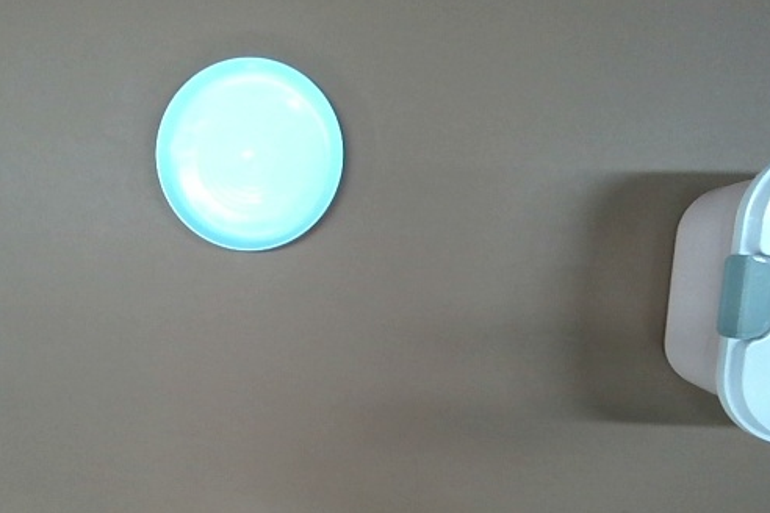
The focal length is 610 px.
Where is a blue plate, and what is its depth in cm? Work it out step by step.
Pixel: (249, 154)
Edges: (249, 58), (249, 251)
Size in the image = 251 - 58 = 193 px
Real size ≈ 18.6 cm
Depth = focal length × real size / size in the image = 610 × 18.6 / 193 = 58.8 cm
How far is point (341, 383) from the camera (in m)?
0.645
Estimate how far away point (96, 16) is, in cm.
60.0
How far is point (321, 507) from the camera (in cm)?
66.5
